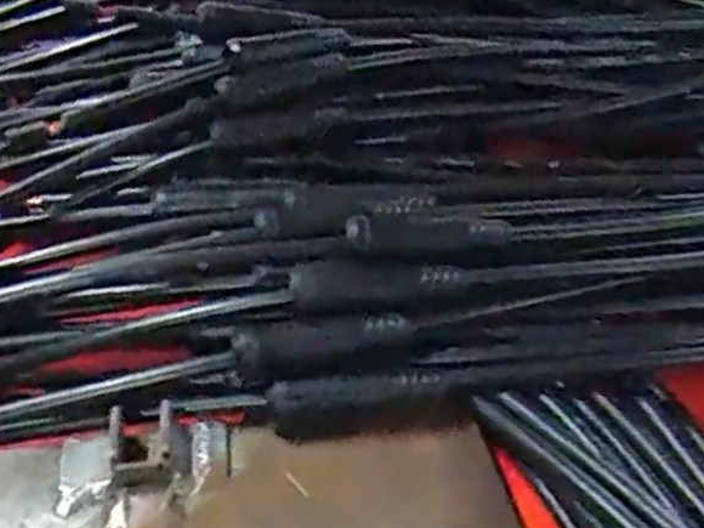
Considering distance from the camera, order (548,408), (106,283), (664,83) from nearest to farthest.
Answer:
(548,408)
(106,283)
(664,83)

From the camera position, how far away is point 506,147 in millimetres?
463

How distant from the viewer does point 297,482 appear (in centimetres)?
31.5

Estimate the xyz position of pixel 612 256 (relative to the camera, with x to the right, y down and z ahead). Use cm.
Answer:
(12.2, -0.3, 37.4)

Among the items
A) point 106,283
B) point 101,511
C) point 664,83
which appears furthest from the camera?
point 664,83

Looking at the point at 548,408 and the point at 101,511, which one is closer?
the point at 101,511

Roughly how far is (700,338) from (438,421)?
123 millimetres

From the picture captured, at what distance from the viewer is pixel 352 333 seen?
1.095 feet

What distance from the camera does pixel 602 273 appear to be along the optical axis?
0.37m

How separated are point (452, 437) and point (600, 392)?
0.07m

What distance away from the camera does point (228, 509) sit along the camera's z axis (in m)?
0.30

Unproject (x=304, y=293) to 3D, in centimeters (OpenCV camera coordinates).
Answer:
(-2.0, 1.2, 33.9)

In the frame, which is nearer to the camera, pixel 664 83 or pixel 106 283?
pixel 106 283

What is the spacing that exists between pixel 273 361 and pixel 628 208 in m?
0.20

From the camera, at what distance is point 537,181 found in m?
0.43

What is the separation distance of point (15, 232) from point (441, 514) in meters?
0.27

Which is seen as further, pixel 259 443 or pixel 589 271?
pixel 589 271

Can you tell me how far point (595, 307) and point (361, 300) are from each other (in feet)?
0.36

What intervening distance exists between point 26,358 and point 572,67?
372 millimetres

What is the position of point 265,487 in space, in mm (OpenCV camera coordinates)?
(-34, 87, 311)

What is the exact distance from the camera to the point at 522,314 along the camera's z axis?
0.36 metres

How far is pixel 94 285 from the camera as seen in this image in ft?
1.23

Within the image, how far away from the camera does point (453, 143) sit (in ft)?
1.52
